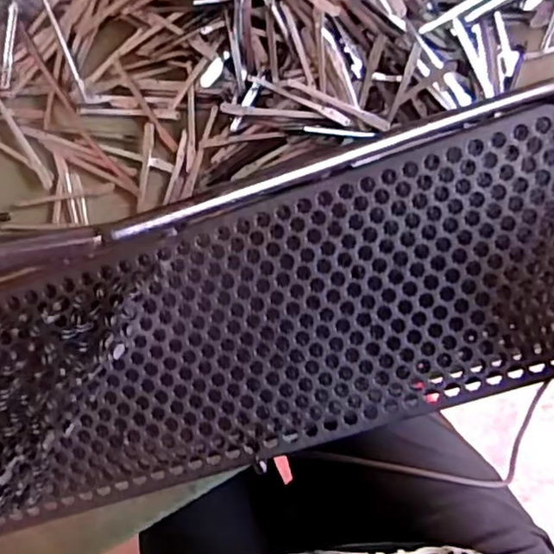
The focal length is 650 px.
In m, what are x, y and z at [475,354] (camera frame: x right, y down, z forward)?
(0.109, 0.043, 0.368)

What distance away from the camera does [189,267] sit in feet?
1.203

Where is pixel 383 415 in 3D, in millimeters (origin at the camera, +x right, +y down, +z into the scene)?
(60, 79, 372)

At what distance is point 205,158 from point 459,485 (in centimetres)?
30.8

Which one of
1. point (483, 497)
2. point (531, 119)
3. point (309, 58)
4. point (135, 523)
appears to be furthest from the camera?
point (483, 497)

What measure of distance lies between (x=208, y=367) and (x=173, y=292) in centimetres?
4.8

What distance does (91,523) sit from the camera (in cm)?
45.5

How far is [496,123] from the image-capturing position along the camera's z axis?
1.162ft

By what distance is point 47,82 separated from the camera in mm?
415

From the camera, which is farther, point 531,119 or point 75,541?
point 75,541

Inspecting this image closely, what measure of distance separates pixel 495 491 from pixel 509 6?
34.4cm

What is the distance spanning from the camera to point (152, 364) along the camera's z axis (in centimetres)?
37.5

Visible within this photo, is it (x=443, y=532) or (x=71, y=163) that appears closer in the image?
(x=71, y=163)

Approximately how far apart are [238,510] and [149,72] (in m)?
0.367

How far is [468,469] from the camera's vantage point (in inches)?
20.15

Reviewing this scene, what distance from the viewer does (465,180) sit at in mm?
358

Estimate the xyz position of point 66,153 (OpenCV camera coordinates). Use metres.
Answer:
(-0.138, -0.081, 0.421)

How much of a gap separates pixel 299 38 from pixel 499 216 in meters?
0.154

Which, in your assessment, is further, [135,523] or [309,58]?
[135,523]

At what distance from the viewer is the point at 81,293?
1.207 feet

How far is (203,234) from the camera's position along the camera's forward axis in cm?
36.3

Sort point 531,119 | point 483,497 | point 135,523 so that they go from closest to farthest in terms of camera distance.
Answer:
point 531,119 → point 135,523 → point 483,497

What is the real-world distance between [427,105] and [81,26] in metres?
0.219
